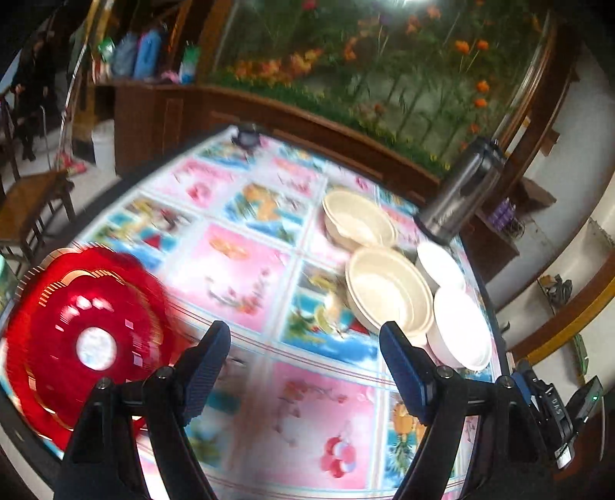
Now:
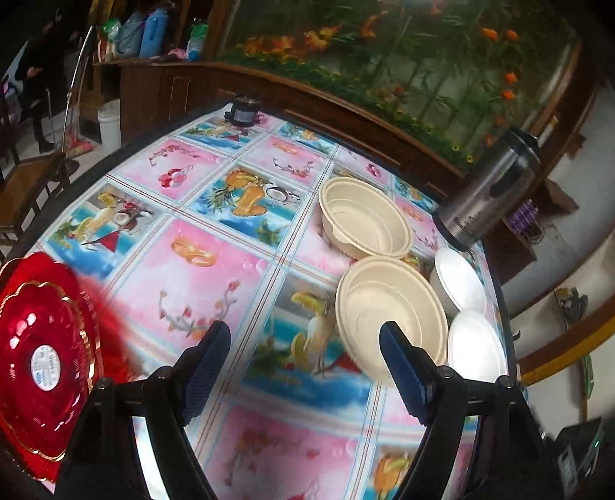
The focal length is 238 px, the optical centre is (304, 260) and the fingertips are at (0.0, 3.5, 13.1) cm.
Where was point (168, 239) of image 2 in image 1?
[206, 239]
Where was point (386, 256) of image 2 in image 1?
[378, 247]
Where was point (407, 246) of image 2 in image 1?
[394, 241]
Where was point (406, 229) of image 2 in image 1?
[393, 229]
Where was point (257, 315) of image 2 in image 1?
[286, 293]
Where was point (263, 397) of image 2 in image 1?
[298, 353]
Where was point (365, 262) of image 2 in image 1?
[363, 251]
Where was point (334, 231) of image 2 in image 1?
[337, 228]
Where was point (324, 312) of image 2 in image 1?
[335, 290]
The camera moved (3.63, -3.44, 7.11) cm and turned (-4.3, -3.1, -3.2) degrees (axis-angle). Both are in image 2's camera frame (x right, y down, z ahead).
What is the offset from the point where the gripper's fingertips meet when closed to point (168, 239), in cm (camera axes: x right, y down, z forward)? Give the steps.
Same point in image 1: (206, 239)
Lens distortion: too large to triangulate
Estimated depth: about 22.5 cm
Right of the camera: about -14.7 cm
Down from the camera: about -2.2 cm
Offset = (right, down, depth) - fingertips = (-14.7, -2.2, 22.5) - (0.0, 3.5, 13.1) = (-14.7, -5.7, 9.4) cm
Between the fingers? no
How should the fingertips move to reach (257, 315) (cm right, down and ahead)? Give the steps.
Same point in image 1: (286, 293)
Lens distortion: small
Corrected for the turn = (286, 293) rotated by (4.3, 3.1, 3.2) degrees = (298, 274)
Parallax in x = 298 - 257 = 41 px
Pixels from centre = 298 - 304 = -6 px
Depth = (focal length * move right - pixels from centre * move ahead) / parallax = (238 * 3.63 - (-6) * 7.11) / 41 = (863.94 - (-42.66)) / 41 = 906.6 / 41 = 22.1 cm
Right of the camera: about -4.5 cm
Down from the camera: about 5.3 cm
Offset = (right, down, depth) - fingertips = (-4.5, 5.3, 22.1) - (0.0, 3.5, 13.1) = (-4.5, 1.8, 9.0) cm
Between the fingers? no
